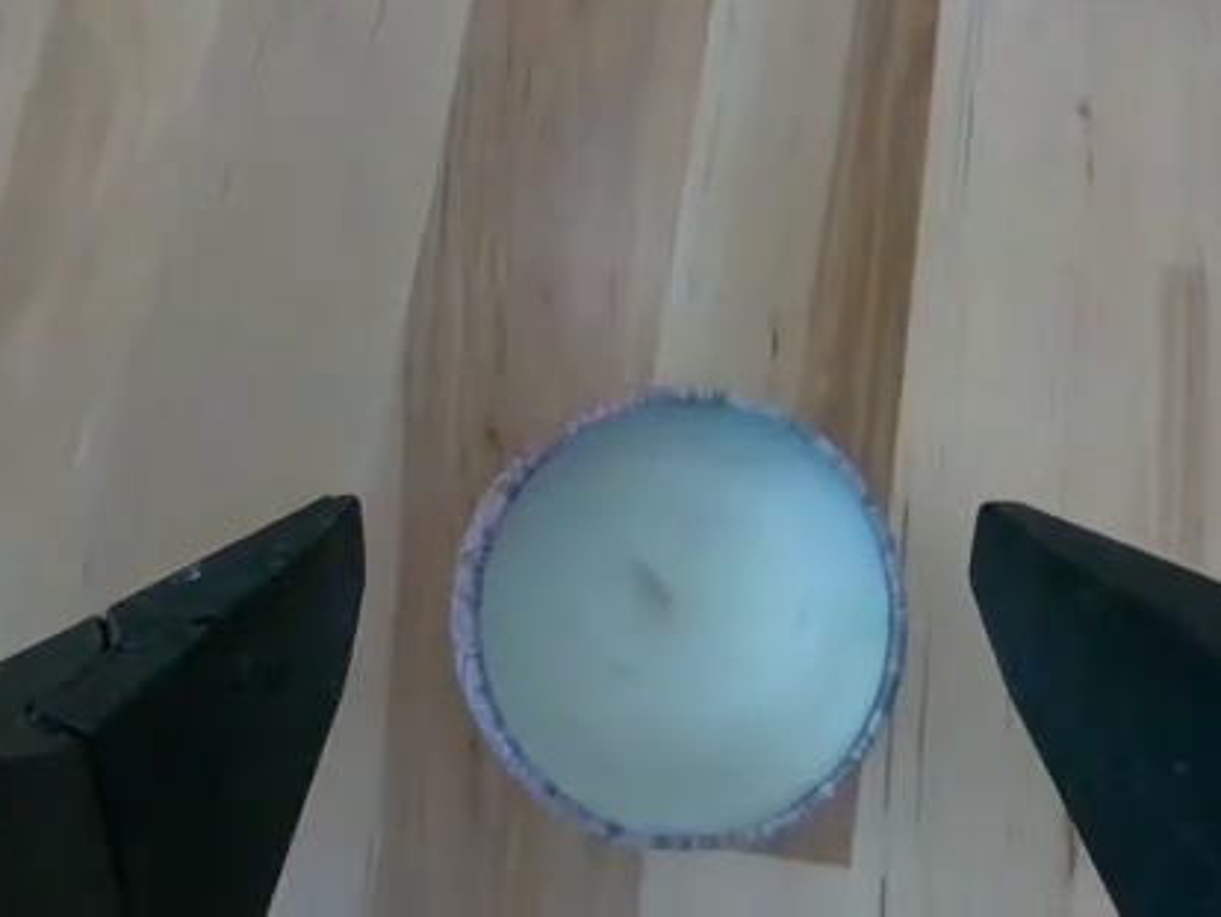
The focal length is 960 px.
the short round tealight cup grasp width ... 2.4 inches
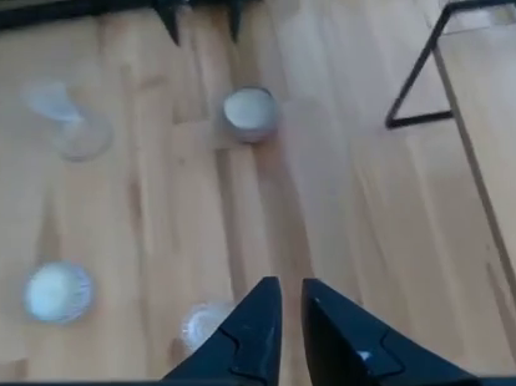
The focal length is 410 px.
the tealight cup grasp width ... 2.4 inches
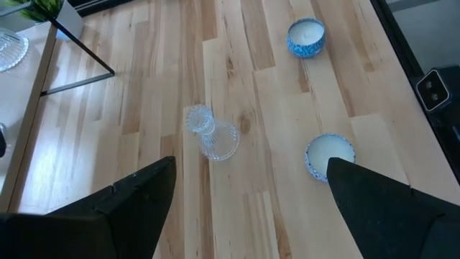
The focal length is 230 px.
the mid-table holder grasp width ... 2.2 inches
